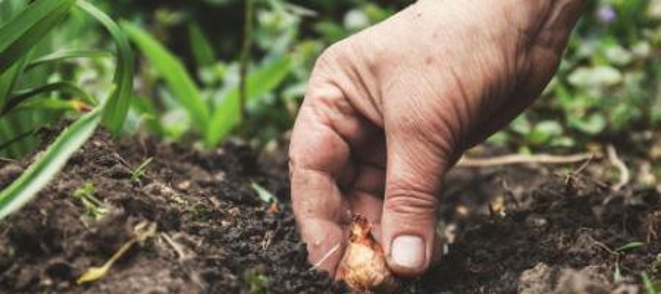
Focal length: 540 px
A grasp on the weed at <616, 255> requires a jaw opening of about 1.6 cm.
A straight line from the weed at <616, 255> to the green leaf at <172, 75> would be 29.7 cm long.
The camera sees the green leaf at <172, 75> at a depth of 38.3 cm.
